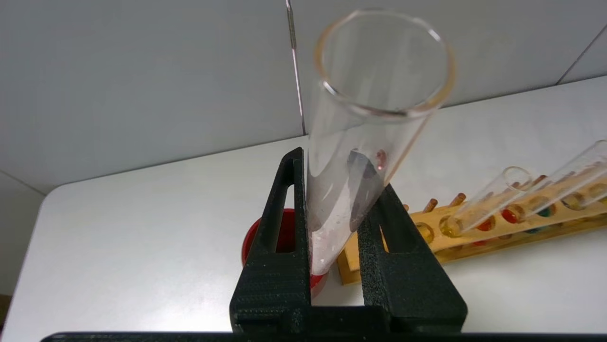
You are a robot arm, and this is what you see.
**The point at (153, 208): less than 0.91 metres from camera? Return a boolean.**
True

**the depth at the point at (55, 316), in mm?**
Roughly 355 millimetres.

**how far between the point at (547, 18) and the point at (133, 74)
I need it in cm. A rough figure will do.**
Best guess: 47 centimetres.

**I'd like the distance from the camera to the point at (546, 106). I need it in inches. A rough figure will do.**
Roughly 17 inches.

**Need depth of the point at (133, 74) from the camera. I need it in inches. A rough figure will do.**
13 inches, roughly.

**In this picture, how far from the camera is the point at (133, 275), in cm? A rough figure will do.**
Maybe 37 centimetres.

